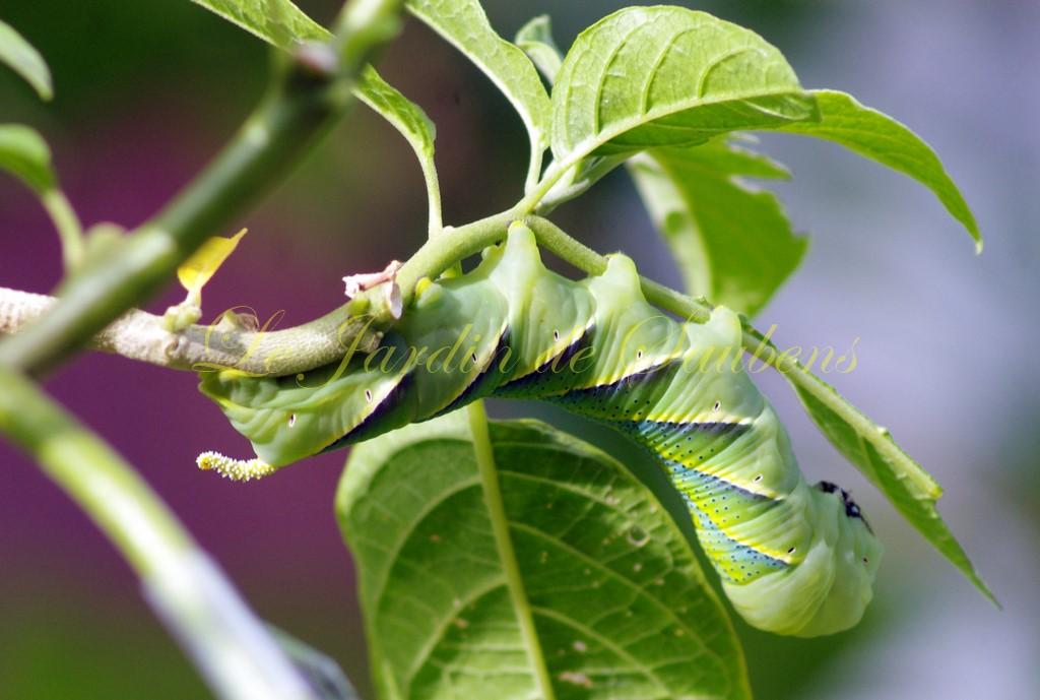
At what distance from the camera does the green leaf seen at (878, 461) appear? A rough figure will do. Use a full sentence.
The camera sees the green leaf seen at (878, 461) at a depth of 9 inches.
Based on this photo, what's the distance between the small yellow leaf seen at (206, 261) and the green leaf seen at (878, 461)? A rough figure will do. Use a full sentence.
The estimated distance from the green leaf seen at (878, 461) to the small yellow leaf seen at (206, 261) is 4 inches.
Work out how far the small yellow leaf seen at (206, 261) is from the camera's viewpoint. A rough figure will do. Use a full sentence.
The estimated depth of the small yellow leaf seen at (206, 261) from the camera is 7 inches.
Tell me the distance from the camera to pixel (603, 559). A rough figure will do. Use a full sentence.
The range from the camera to pixel (603, 559) is 10 inches.
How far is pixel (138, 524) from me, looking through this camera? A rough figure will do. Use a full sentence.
The scene depth at pixel (138, 524) is 5 inches.
